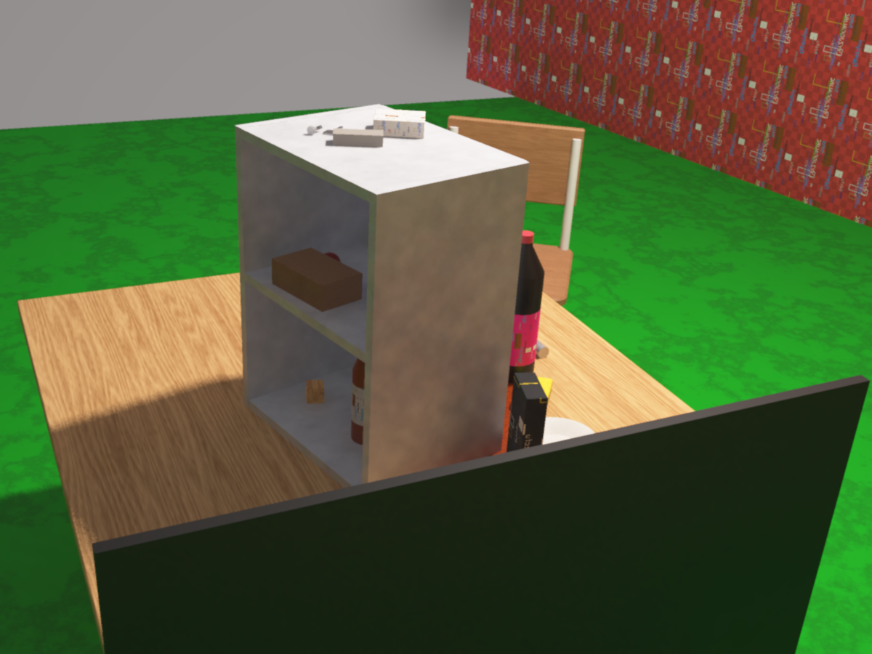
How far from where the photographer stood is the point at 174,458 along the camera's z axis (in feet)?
5.982

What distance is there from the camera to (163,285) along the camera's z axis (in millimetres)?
2464

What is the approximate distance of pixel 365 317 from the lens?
1.726 meters

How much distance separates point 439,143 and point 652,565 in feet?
2.497

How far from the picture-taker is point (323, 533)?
1.317 m

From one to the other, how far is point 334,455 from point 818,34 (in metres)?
4.150

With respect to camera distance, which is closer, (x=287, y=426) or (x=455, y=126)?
(x=287, y=426)

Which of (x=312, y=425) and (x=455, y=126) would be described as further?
(x=455, y=126)

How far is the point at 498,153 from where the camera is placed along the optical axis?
5.569ft

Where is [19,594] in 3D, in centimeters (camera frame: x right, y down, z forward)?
(-97.4, 62.4, 243.7)

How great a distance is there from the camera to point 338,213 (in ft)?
6.398

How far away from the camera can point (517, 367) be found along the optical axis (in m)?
2.114

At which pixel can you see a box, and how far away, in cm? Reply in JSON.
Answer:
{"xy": [527, 413], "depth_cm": 173.2}

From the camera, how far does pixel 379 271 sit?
154.5cm

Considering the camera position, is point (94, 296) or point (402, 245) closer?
point (402, 245)

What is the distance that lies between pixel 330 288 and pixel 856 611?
5.368ft

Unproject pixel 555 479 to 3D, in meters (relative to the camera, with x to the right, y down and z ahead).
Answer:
(0.167, 0.212, 1.455)

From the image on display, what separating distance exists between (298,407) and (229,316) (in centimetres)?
45.5
